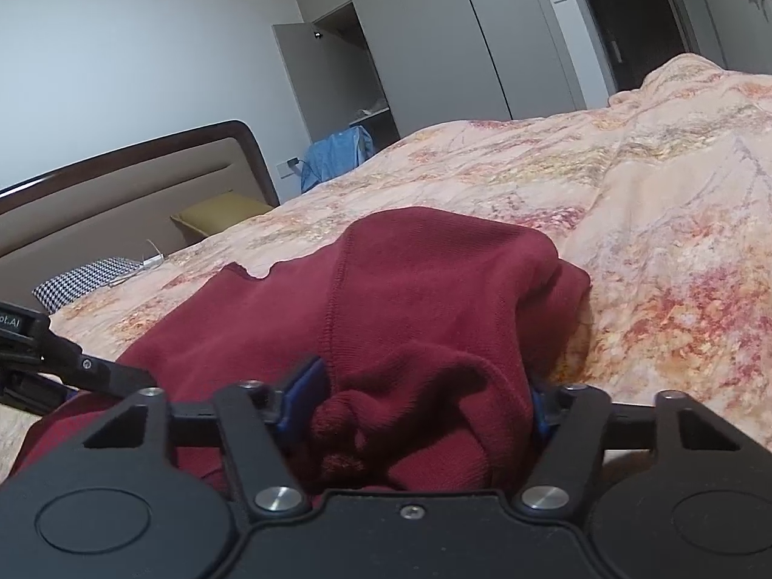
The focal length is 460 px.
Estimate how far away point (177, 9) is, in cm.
221.5
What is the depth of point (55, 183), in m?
1.43
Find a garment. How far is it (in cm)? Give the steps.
Pixel: (338, 153)
Opposite edges: (301, 171), (371, 138)
Span in the image = √((371 − 301)² + (171 − 138)²) = 77 px
Real span ≈ 52.5 cm
Distance from the camera = focal length × real span ÷ span in the image = 460 × 52.5 ÷ 77 = 313.6 cm
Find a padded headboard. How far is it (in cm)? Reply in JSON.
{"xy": [95, 208], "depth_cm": 155.7}
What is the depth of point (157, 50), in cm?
209.3
